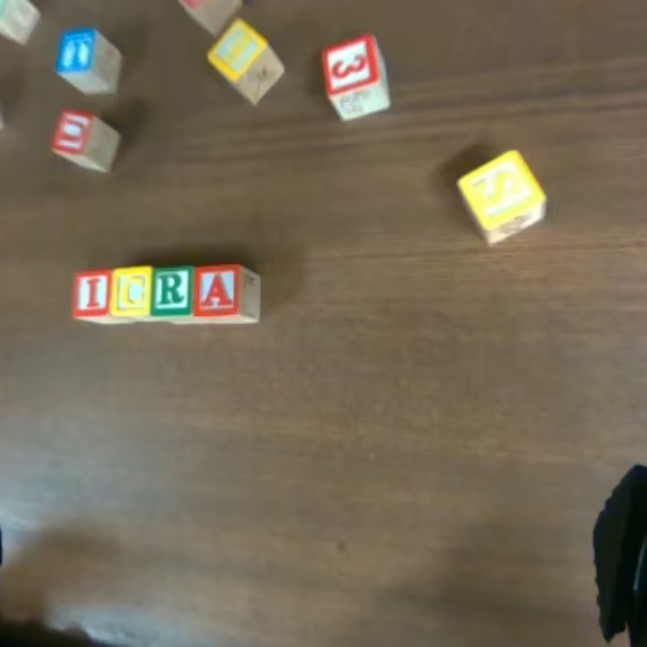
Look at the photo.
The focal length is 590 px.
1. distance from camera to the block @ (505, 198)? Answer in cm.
28.4 cm
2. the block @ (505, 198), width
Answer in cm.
3.4 cm
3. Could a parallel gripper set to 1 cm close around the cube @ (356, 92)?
no
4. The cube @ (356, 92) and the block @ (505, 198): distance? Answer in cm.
10.5 cm
